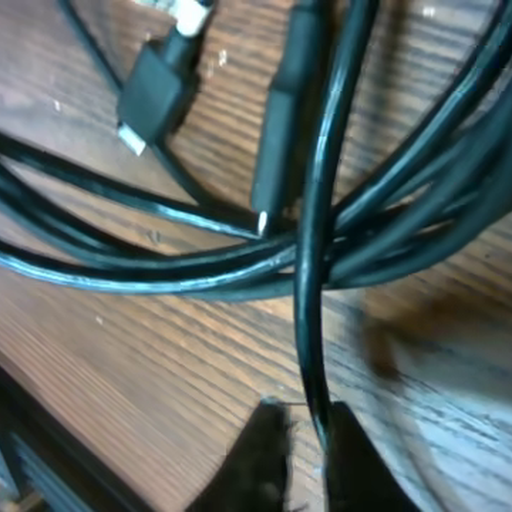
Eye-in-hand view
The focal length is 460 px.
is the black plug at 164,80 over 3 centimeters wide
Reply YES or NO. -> NO.
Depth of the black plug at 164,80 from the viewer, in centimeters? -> Approximately 9.6 centimeters.
